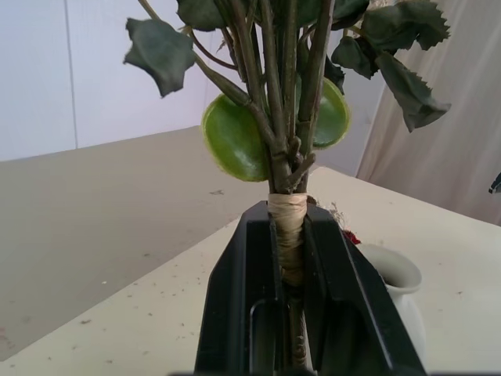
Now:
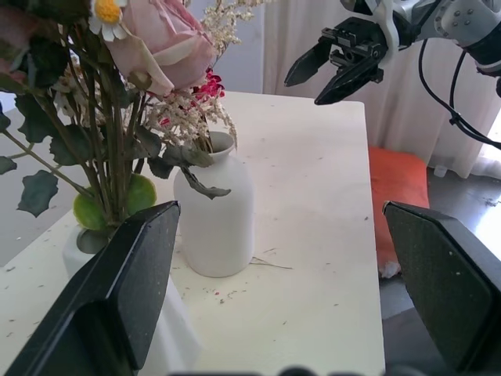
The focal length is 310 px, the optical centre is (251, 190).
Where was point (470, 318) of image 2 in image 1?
on the gripper
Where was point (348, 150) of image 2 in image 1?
[491, 290]
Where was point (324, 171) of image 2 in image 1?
[461, 311]
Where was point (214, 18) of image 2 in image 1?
out of view
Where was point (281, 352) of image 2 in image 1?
out of view
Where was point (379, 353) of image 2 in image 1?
out of view
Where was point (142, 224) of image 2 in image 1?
on the gripper
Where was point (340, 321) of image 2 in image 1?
out of view
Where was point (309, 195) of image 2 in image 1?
[445, 343]
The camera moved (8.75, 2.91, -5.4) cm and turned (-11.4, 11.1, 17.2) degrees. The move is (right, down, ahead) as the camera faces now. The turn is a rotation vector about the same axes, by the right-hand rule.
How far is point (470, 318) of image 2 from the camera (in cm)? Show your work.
In image 1: it moves with the camera, so can't triangulate
Depth ≈ 6.4 cm
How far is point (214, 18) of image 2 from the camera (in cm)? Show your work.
In image 1: out of view, so can't triangulate
Depth ≈ 16.4 cm
